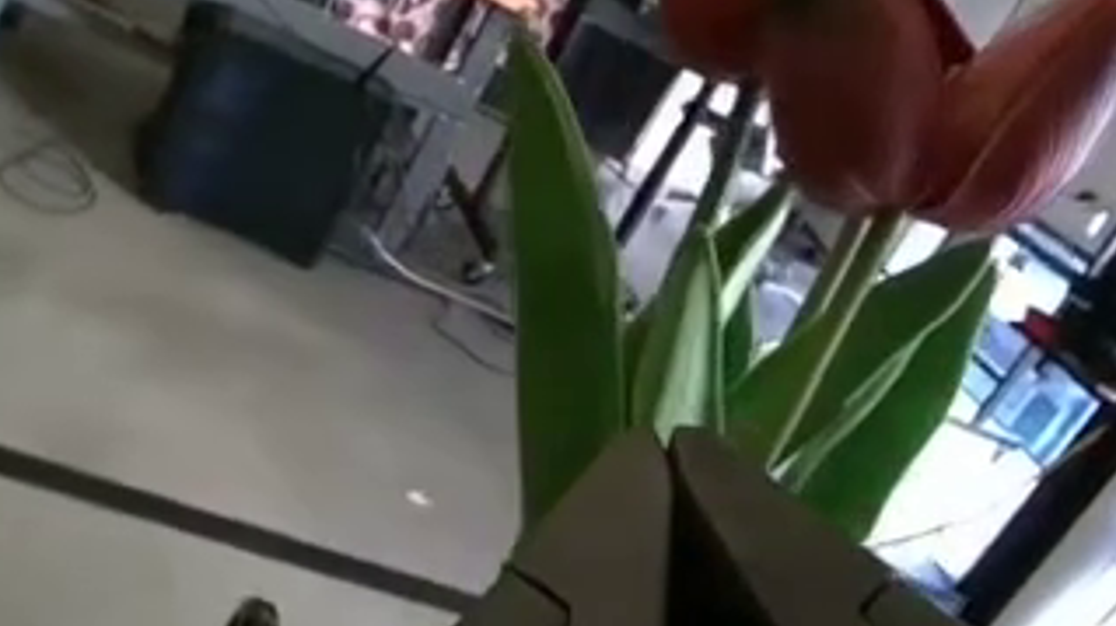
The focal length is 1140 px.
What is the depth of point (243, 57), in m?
2.587
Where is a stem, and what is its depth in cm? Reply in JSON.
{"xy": [876, 239], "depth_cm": 17.0}
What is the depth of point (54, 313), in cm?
210.8
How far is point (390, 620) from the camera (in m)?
1.847
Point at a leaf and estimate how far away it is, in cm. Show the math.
Pixel: (558, 229)
Endpoints: (512, 280), (617, 275)
Size in pixels = sqrt((617 - 512)^2 + (280 - 275)^2) = 105 px
True size: about 1.8 cm
Depth = focal length * true size / size in pixels = 1140 * 1.8 / 105 = 19.5 cm
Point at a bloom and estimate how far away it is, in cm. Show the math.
Pixel: (928, 127)
Endpoints: (760, 39), (1104, 121)
Size in pixels = sqrt((1104 - 760)^2 + (121 - 39)^2) = 354 px
True size: about 4.9 cm
Depth = focal length * true size / size in pixels = 1140 * 4.9 / 354 = 15.8 cm
